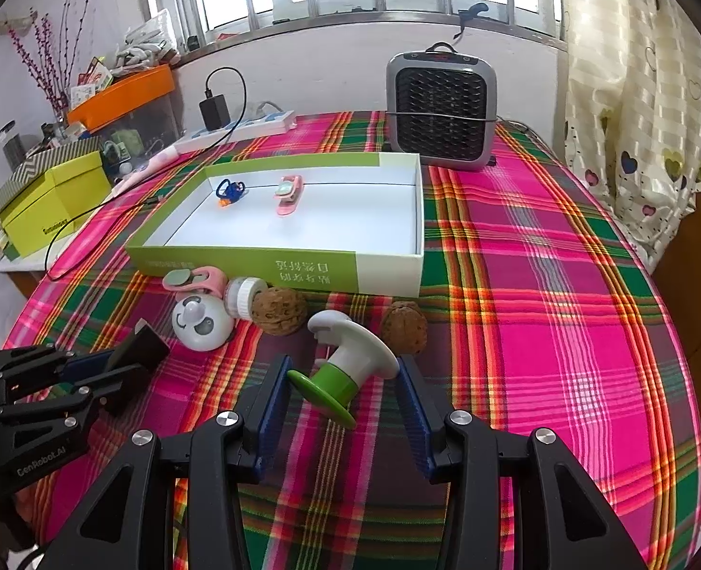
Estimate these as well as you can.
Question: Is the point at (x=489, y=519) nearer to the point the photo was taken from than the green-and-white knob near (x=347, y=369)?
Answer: yes

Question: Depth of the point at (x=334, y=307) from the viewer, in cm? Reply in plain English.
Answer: From where the picture was taken, the point at (x=334, y=307) is about 17.7 cm away.

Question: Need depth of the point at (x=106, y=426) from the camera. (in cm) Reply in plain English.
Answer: Along the camera's viewing axis, the point at (x=106, y=426) is 12.6 cm out.

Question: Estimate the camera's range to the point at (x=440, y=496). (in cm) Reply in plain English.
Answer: From where the picture was taken, the point at (x=440, y=496) is about 10.2 cm away.

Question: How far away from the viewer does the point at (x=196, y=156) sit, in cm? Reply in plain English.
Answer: The point at (x=196, y=156) is at a depth of 43.9 cm.

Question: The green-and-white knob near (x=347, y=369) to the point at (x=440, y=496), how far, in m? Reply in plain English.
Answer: The point at (x=440, y=496) lies at a distance from the green-and-white knob near (x=347, y=369) of about 0.076 m.

